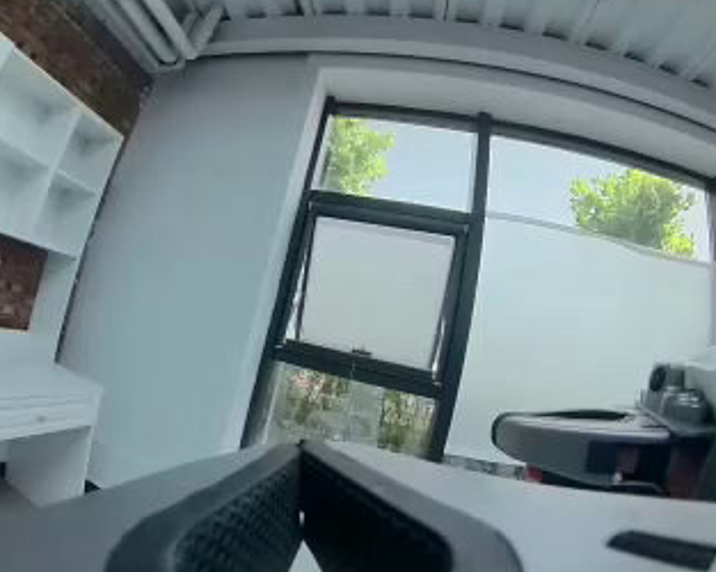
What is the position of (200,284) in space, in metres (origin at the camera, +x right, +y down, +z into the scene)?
(-0.754, 0.001, 1.535)

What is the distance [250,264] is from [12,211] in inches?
43.66

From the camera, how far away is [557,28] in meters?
1.474

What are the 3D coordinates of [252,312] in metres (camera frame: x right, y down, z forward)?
(-0.469, 0.123, 1.495)

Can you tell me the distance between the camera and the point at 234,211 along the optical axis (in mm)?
1595

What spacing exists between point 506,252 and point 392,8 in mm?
1404

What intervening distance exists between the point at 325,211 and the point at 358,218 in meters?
0.180

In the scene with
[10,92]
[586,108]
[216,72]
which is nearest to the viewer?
[10,92]

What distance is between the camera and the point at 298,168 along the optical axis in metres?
1.689

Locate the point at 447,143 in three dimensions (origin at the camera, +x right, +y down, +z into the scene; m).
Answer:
(0.533, -0.812, 1.904)

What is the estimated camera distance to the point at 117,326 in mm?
1523

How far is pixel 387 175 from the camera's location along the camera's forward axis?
6.232 ft

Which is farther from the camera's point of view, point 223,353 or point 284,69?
point 284,69

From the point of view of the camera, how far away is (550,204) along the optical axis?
1.795m

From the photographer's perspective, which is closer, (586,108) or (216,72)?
(586,108)

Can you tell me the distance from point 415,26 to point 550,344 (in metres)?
1.742

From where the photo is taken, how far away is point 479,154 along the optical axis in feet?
5.982

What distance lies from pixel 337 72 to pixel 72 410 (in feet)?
6.778

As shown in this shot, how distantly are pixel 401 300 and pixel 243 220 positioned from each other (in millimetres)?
892

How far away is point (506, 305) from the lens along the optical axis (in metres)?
1.684

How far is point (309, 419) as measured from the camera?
1.735 m

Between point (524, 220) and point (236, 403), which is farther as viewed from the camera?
point (524, 220)

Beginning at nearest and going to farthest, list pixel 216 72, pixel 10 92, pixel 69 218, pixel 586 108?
pixel 10 92 < pixel 69 218 < pixel 586 108 < pixel 216 72
